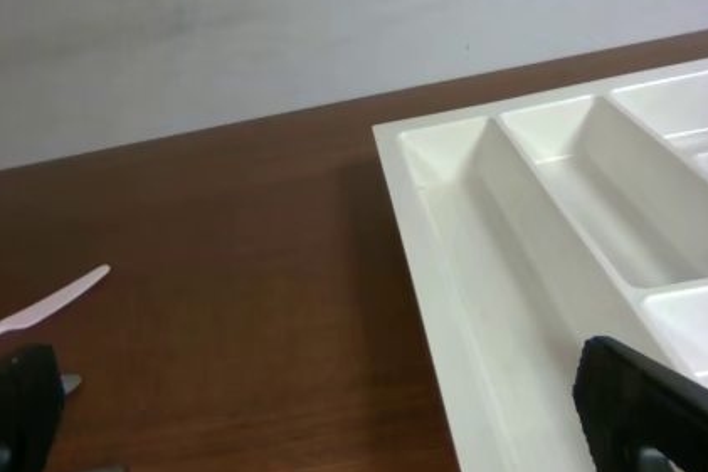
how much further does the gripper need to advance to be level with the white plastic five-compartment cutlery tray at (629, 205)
The white plastic five-compartment cutlery tray at (629, 205): 9.8 inches.
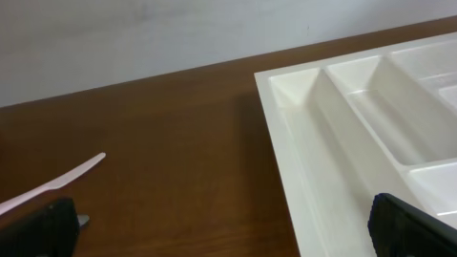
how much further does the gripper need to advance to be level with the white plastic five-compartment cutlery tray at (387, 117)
The white plastic five-compartment cutlery tray at (387, 117): 10.2 inches.
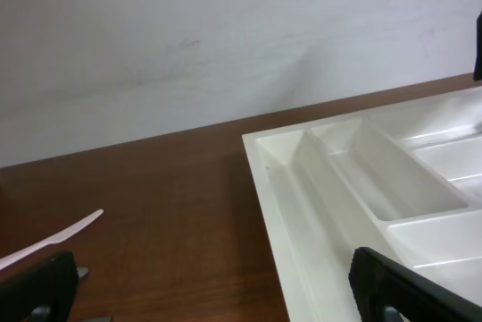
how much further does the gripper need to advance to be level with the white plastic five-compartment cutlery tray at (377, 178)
The white plastic five-compartment cutlery tray at (377, 178): 9.7 inches.
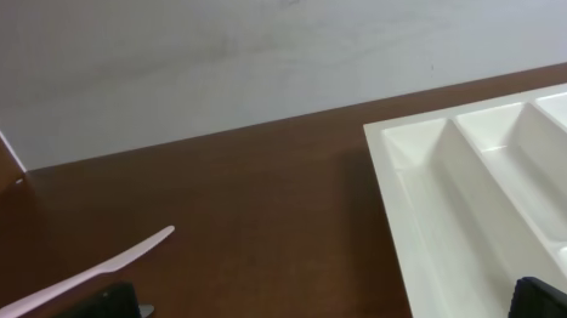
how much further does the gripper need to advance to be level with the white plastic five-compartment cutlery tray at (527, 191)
The white plastic five-compartment cutlery tray at (527, 191): 9.6 inches.
